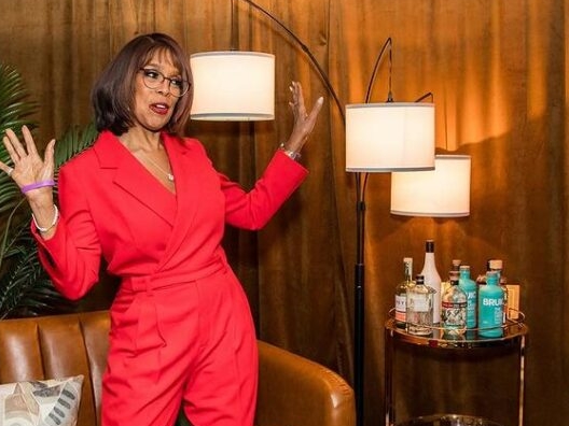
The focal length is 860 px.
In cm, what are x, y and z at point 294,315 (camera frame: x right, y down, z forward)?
(4, 46, 386)

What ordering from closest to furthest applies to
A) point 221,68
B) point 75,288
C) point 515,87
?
point 75,288 → point 221,68 → point 515,87

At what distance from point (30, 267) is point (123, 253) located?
1231mm

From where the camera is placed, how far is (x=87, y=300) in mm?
3918

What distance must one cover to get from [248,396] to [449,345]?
931 mm

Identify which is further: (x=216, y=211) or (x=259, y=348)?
(x=259, y=348)

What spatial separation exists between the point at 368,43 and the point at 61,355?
1829 mm

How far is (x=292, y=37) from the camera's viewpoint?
380 cm

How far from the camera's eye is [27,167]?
233 centimetres

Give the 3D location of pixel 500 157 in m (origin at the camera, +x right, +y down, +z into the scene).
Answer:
(0.90, -0.23, 3.63)

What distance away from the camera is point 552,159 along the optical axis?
11.8ft

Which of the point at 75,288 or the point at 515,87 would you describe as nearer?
the point at 75,288

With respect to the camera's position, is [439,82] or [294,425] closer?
[294,425]

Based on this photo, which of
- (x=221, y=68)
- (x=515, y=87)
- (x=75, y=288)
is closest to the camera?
(x=75, y=288)

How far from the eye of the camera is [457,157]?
129 inches

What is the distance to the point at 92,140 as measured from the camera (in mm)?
3456

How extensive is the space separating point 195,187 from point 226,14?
57.9 inches

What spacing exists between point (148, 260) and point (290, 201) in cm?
138

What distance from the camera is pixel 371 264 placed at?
378cm

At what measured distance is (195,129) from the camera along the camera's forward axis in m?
3.90

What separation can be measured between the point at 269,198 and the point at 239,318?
565 millimetres

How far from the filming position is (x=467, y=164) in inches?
130

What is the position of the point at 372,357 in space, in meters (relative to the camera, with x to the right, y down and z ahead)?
(0.39, 0.64, 3.81)
